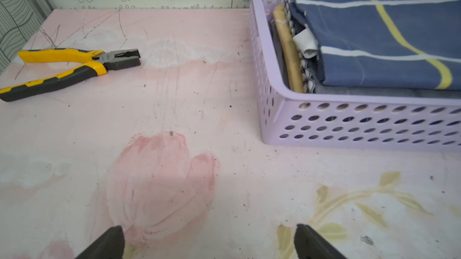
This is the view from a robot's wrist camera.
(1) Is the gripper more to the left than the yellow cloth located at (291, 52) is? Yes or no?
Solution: yes
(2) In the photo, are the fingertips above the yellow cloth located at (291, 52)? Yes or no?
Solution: no
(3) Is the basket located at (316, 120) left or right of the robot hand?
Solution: right
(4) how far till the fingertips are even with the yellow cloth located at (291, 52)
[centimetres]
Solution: 17.8 centimetres
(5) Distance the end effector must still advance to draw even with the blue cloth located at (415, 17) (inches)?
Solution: 7.5 inches
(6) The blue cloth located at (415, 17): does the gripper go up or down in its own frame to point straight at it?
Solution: up
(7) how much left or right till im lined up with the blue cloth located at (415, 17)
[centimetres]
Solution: right: 24.8 centimetres
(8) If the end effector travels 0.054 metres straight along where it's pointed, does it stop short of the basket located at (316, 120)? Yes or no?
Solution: yes
